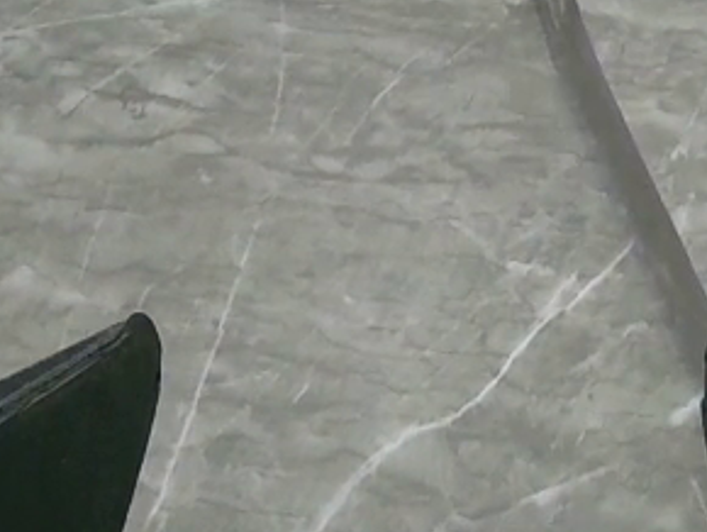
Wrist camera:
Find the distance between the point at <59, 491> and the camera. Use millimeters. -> 121 mm
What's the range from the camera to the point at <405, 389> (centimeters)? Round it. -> 25 cm
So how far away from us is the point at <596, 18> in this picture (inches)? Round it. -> 13 in
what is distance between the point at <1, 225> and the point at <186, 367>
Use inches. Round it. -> 3 in
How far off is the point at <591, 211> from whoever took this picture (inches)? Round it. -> 11 in
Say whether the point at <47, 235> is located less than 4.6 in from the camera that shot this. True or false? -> False
